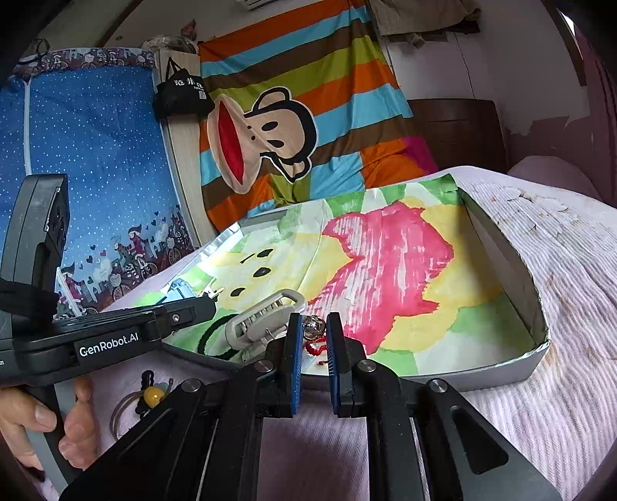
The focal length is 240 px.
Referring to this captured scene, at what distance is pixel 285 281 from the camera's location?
0.809 ft

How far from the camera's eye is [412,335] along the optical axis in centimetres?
14.2

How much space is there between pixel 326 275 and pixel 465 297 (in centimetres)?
13.2

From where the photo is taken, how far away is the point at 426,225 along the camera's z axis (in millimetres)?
238

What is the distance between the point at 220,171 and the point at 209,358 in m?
1.345

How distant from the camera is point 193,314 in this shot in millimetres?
148

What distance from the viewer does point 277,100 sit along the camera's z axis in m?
1.249

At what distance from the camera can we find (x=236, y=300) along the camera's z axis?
0.795 ft

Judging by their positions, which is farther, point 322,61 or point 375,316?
point 322,61

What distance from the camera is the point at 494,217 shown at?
21.1 cm

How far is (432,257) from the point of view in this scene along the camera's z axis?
201 millimetres

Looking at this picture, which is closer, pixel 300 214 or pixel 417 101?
pixel 300 214

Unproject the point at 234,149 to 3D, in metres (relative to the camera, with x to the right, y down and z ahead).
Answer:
(-0.440, -0.644, 1.224)

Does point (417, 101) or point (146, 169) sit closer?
point (146, 169)

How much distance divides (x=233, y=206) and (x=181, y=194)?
0.321m

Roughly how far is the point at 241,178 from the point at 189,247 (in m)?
0.476

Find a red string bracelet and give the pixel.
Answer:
(314, 349)

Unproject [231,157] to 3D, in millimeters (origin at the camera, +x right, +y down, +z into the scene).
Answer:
(-455, -596, 1227)
